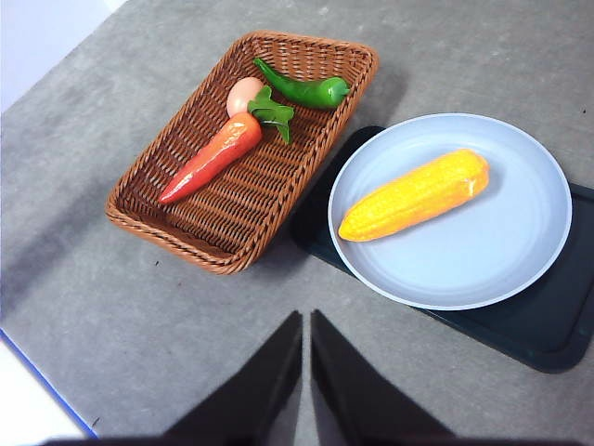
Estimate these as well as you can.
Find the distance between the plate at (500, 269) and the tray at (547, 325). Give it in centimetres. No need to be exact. 5
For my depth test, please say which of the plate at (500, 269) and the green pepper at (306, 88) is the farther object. green pepper
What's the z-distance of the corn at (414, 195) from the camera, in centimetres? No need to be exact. 35
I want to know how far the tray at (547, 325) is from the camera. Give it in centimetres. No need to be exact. 32
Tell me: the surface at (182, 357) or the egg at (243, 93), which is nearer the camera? surface at (182, 357)
